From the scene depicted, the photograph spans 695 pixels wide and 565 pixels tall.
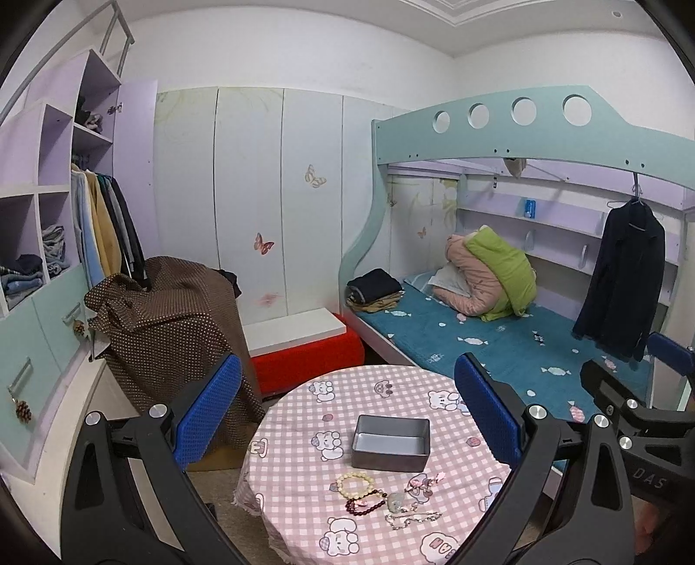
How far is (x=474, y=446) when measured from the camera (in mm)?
441

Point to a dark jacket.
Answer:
(621, 287)

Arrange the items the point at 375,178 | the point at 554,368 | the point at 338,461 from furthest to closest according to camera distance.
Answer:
the point at 375,178 → the point at 554,368 → the point at 338,461

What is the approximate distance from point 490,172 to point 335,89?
131.0 cm

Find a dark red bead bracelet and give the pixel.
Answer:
[366, 504]

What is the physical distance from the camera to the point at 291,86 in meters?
1.284

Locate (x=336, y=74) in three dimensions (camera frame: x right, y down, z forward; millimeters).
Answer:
(-74, -1350, 1376)

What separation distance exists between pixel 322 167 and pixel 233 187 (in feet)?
1.811

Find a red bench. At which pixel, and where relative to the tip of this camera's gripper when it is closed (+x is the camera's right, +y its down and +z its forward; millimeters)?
(304, 361), offset (-244, 426, 1316)

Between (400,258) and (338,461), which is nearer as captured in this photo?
(338,461)

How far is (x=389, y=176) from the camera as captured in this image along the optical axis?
1.768 metres

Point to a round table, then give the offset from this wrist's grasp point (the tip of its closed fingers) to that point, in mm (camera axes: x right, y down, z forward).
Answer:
[304,439], offset (-93, 307, 362)

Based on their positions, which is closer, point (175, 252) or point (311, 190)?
point (175, 252)

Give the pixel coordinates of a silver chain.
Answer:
(413,520)

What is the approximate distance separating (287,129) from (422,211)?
3.898 ft

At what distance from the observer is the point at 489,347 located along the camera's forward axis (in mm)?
1233

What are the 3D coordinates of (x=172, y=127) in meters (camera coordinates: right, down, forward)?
(-0.962, -0.837, 1.049)

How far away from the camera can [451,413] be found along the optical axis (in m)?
0.543

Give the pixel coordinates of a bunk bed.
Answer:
(500, 339)

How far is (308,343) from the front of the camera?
1.483m

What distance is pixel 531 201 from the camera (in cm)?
151.1

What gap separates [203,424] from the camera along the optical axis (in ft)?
0.249

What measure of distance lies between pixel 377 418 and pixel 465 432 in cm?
21.2
